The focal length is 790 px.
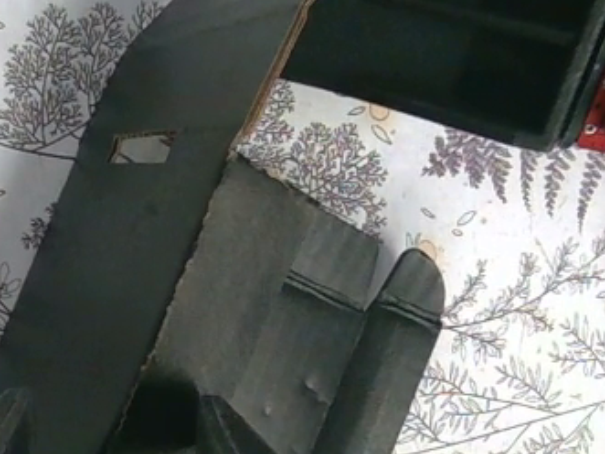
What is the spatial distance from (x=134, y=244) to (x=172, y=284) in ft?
0.072

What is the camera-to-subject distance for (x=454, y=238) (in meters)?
0.288

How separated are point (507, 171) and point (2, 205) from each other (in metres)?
0.182

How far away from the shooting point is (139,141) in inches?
7.02

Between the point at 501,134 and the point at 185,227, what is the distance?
0.083 m

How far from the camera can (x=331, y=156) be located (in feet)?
0.834

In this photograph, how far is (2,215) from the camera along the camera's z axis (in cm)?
19.3

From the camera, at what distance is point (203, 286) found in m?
0.144

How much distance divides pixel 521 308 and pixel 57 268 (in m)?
0.190

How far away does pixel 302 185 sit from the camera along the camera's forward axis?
0.816 feet

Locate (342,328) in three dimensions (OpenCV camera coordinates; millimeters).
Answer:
(12, 32, 257)

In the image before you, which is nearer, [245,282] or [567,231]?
[245,282]

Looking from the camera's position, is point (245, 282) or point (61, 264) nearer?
point (245, 282)

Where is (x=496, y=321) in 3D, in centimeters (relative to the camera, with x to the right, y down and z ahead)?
(6.8, 3.5, 30.4)

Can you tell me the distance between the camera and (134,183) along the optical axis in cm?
17.0

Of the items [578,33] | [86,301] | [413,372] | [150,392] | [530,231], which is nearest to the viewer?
[150,392]

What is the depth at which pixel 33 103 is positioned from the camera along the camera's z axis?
7.73 inches

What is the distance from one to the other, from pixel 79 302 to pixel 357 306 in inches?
4.54

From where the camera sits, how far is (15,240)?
195mm

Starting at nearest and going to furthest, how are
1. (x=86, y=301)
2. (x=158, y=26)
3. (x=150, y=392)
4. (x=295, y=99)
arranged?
(x=150, y=392), (x=86, y=301), (x=158, y=26), (x=295, y=99)

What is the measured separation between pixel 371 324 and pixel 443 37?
99mm

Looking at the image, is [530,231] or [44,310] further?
[530,231]

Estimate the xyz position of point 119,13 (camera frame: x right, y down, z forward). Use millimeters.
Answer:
(-49, -57, 209)
